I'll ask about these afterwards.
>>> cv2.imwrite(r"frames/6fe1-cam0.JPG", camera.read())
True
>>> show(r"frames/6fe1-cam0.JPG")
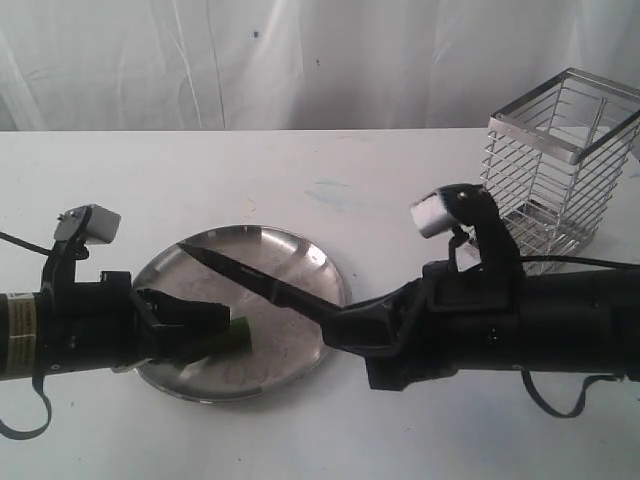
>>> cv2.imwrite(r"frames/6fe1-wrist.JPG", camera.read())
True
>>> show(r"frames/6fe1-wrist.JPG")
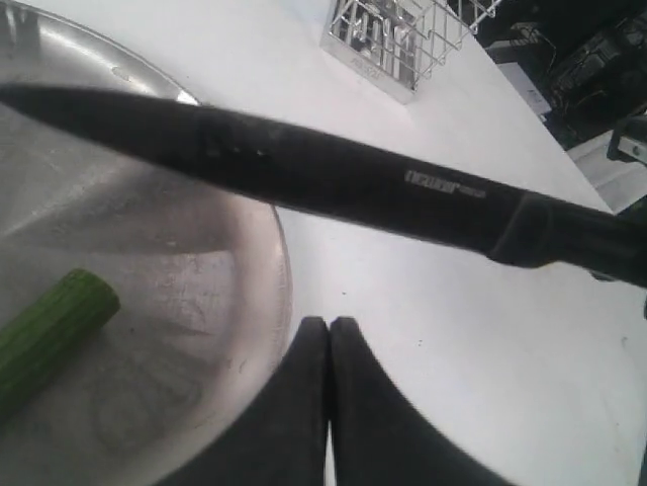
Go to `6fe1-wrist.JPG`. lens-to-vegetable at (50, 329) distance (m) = 0.180
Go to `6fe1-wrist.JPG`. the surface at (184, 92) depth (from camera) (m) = 0.300
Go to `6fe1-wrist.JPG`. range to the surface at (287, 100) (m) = 0.360
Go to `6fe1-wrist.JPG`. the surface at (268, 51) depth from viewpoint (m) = 0.380
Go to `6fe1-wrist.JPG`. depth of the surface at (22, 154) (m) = 0.231
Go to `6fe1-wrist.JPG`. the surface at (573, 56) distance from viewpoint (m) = 3.141
